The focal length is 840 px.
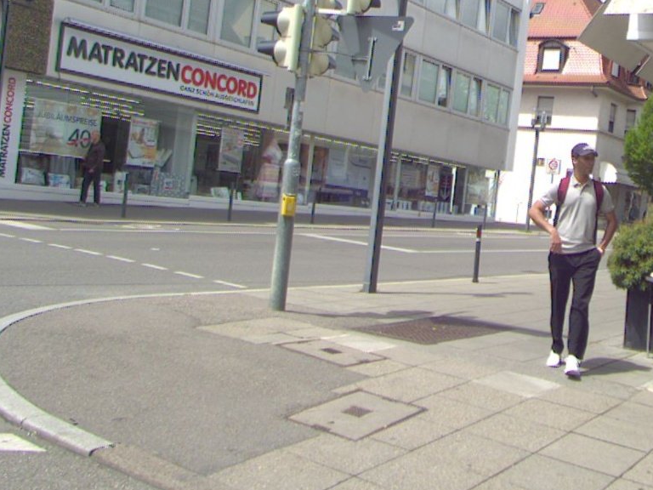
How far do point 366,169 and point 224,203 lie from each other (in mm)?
7869

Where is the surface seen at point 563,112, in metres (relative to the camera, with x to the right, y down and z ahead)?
(12.98, -7.01, 44.52)

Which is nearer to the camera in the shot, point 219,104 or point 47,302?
point 47,302

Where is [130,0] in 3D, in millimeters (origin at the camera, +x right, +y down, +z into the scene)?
(-4679, -5773, 21478)

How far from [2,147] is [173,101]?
4379mm

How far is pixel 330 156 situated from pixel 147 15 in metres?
9.27

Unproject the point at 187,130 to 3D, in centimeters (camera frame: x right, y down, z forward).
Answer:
(-373, -306, 2411)

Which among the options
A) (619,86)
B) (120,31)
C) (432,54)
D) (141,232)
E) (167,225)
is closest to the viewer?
(141,232)

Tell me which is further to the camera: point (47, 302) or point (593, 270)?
point (47, 302)

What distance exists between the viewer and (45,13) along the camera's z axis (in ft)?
64.2

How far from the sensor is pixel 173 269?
11741 millimetres

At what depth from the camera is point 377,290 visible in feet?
36.0

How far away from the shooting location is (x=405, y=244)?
2053 cm

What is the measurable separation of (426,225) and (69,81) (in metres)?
13.0

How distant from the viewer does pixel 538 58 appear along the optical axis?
151ft

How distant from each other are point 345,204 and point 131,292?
70.1 ft

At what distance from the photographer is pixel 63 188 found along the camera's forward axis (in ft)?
69.4

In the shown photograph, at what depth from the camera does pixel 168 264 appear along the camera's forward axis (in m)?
12.2

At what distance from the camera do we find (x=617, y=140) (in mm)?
45231

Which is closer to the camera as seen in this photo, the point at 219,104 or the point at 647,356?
the point at 647,356

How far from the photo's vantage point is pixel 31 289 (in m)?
8.96

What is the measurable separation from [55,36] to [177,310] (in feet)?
45.5

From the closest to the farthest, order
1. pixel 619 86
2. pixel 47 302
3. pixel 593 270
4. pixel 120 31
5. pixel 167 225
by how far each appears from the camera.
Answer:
1. pixel 593 270
2. pixel 47 302
3. pixel 167 225
4. pixel 120 31
5. pixel 619 86
